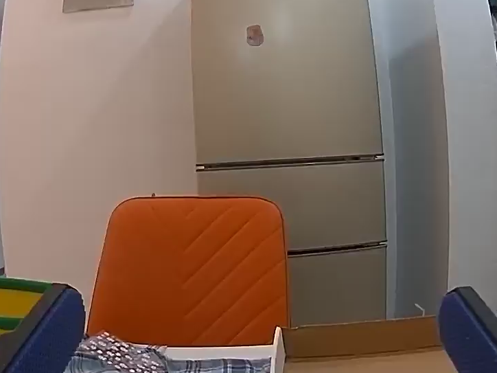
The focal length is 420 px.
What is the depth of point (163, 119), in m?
1.624
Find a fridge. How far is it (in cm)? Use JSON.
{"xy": [285, 80], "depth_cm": 113.5}
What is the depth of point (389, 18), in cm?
162.8
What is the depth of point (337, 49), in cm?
114.7
